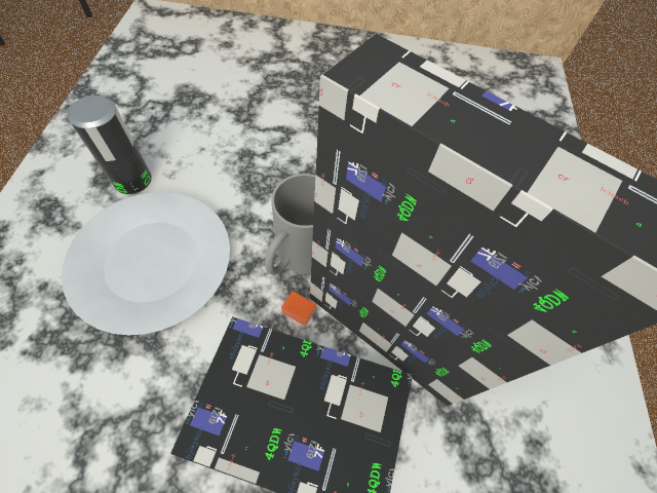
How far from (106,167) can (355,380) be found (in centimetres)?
41.2

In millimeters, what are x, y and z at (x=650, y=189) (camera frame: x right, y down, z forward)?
(153, -27, 184)

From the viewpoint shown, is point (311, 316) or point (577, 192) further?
point (311, 316)

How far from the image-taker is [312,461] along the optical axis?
1.279 ft

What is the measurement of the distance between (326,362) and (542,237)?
0.302 m

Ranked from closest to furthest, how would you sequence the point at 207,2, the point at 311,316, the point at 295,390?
the point at 295,390
the point at 311,316
the point at 207,2

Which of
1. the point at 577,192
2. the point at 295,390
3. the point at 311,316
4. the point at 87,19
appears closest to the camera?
the point at 577,192

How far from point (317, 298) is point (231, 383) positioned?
0.448 ft

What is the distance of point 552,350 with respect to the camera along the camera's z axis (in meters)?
0.246

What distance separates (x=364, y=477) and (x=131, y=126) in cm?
59.5

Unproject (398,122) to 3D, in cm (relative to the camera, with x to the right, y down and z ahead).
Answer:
(3.6, -6.3, 19.8)

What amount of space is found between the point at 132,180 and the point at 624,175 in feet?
1.769

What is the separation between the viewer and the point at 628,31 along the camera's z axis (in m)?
2.009

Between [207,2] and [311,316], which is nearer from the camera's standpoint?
[311,316]

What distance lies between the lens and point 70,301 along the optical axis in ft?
1.511

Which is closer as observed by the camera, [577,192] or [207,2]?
[577,192]

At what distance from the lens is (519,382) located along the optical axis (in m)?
0.461

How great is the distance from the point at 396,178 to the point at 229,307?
1.067ft

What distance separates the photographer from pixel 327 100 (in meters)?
0.220

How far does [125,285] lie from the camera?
1.596 ft

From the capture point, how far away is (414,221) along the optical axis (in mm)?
246

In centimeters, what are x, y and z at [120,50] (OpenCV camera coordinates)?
(-37.9, -35.7, 70.9)

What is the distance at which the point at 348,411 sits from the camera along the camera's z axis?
41.5 cm
